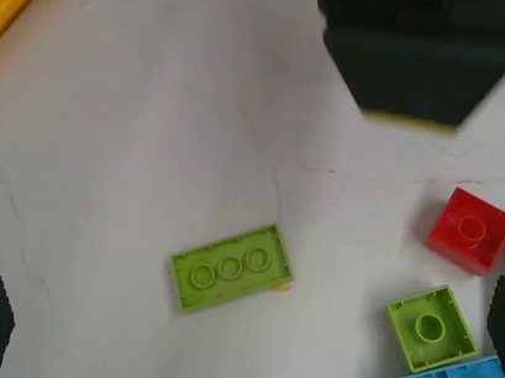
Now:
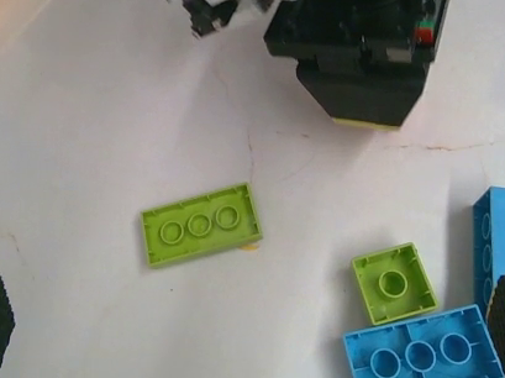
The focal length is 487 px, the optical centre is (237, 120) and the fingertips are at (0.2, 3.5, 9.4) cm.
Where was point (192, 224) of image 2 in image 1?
[222, 267]
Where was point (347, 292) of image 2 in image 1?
[383, 334]
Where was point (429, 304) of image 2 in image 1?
[468, 350]
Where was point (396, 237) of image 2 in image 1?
[432, 279]
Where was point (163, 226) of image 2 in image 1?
[193, 269]
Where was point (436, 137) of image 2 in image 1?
[465, 170]
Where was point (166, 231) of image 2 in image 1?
[196, 275]
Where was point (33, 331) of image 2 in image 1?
out of view
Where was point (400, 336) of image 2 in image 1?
out of view
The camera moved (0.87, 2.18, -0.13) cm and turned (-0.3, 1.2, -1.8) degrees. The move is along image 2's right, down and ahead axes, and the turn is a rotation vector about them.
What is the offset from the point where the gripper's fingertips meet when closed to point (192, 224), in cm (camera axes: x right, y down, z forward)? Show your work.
In image 1: (222, 267)
Lens distortion: small
Corrected for the turn = (222, 267) rotated by (0.3, -1.2, 1.8) degrees = (207, 264)
Parallax in y = 264 - 224 = 40 px
Pixels from centre = 264 - 120 = 144 px
Depth = (focal length · move down - pixels from centre · move ahead) / parallax = (487 · 2.18 - 144 · (-0.13)) / 40 = (1061.66 - (-18.72)) / 40 = 1080.38 / 40 = 27.0 cm
Right of the camera = (x - centre x) · depth / focal length = (192 - 237) · 27.0 / 487 = -2.5 cm
Down from the camera = (y - centre y) · depth / focal length = (224 - 120) · 27.0 / 487 = 5.8 cm
From the fingertips = (right, down, depth) - fingertips = (-2.5, 5.8, 27.0) - (0.2, 3.5, 9.4) = (-2.7, 2.3, 17.6) cm
Would the fingertips close on that exact spot? no
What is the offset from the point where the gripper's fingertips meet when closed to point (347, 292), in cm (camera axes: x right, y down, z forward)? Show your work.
In image 1: (383, 334)
Lens distortion: small
Corrected for the turn = (383, 334) rotated by (0.3, -1.2, 1.8) degrees = (365, 334)
Parallax in y = 334 - 292 = 42 px
Pixels from centre = 334 - 120 = 214 px
Depth = (focal length · move down - pixels from centre · move ahead) / parallax = (487 · 2.18 - 214 · (-0.13)) / 42 = (1061.66 - (-27.82)) / 42 = 1089.48 / 42 = 25.9 cm
Right of the camera = (x - centre x) · depth / focal length = (347 - 237) · 25.9 / 487 = 5.9 cm
Down from the camera = (y - centre y) · depth / focal length = (292 - 120) · 25.9 / 487 = 9.1 cm
From the fingertips = (right, down, depth) - fingertips = (5.9, 9.1, 25.9) - (0.2, 3.5, 9.4) = (5.7, 5.6, 16.5) cm
Would the fingertips close on that exact spot? no
